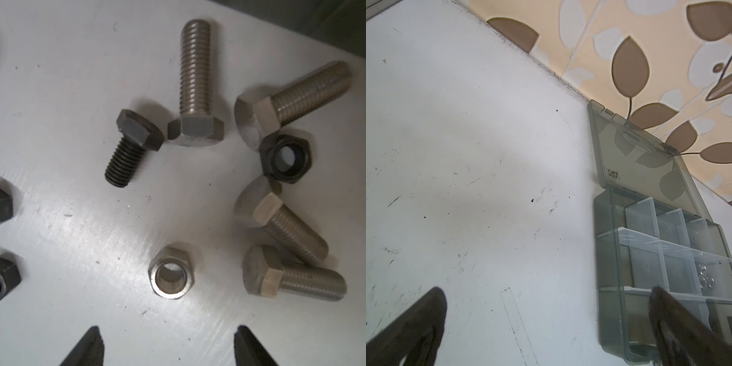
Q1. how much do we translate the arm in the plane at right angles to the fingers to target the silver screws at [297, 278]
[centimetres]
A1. right 6.7, up 0.5

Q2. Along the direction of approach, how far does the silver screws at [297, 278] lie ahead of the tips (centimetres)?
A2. 3.1

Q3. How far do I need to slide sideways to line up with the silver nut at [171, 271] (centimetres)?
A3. right 0.4

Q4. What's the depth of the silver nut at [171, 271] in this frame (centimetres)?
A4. 13.7

